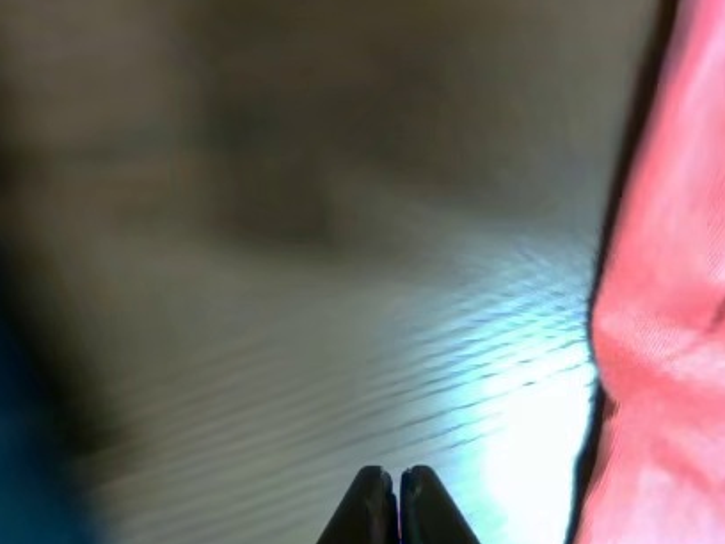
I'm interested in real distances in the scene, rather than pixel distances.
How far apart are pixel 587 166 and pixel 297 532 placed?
12.8 cm

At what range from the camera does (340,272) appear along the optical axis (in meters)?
0.147

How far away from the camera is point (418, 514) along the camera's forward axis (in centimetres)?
7.3

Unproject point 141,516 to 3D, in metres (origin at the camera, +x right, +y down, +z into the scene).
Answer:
(-0.065, 0.073, 0.172)

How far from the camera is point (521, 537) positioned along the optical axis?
0.512 ft

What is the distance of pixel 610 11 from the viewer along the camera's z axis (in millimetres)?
125

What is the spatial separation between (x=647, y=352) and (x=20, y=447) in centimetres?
14.0

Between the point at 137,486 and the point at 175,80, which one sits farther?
the point at 137,486

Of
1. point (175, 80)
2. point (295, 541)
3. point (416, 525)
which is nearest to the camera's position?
point (416, 525)

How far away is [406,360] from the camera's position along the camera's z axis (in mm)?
150

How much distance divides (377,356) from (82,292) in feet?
0.265

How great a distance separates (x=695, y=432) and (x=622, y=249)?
0.165 feet

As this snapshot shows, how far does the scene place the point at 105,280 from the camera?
157 millimetres

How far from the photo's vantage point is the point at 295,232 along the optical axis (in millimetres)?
147

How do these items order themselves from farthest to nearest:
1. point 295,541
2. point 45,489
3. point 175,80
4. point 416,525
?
point 295,541 > point 175,80 > point 45,489 > point 416,525

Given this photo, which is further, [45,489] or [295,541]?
[295,541]

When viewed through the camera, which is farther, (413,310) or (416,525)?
(413,310)

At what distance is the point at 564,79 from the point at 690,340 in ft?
0.225

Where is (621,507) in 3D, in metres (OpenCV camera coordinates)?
(0.068, 0.062, 0.146)

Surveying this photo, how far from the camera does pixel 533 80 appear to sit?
0.429 feet

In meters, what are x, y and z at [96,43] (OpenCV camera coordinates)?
(-0.063, -0.055, 0.144)

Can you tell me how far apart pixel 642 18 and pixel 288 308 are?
0.107 meters

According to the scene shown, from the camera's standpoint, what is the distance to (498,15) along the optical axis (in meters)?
0.129
